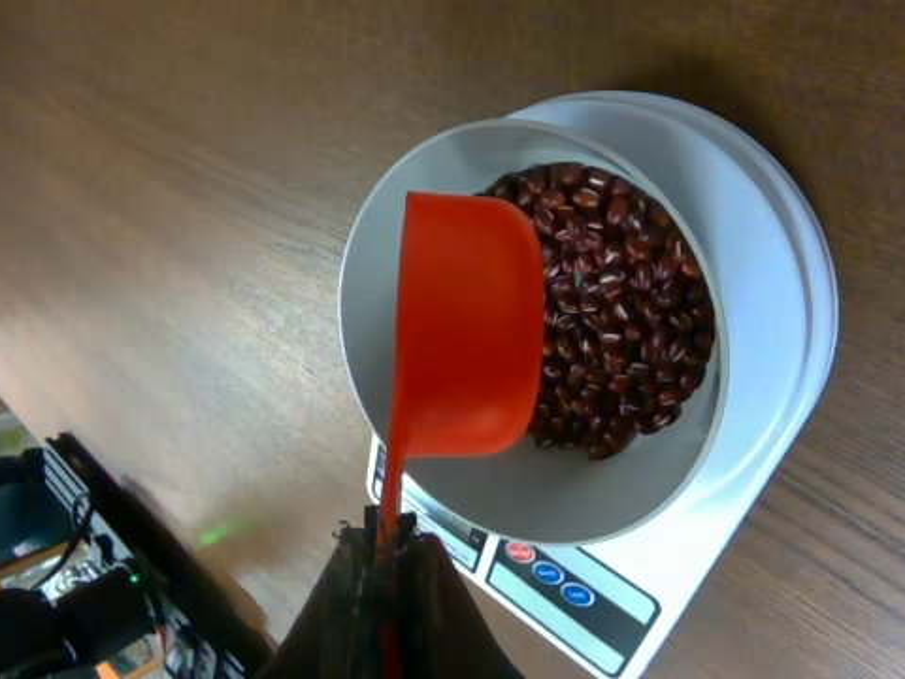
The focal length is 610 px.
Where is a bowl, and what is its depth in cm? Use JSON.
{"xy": [540, 496], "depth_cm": 19.7}
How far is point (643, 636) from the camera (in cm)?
23.8
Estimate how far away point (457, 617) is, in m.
0.066
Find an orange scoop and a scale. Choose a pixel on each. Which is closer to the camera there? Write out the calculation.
Orange scoop: pixel (472, 289), depth: about 11.2 cm
Scale: pixel (602, 593), depth: about 24.4 cm
Depths: 11.2 < 24.4
Closer to the camera: orange scoop
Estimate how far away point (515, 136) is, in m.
0.163
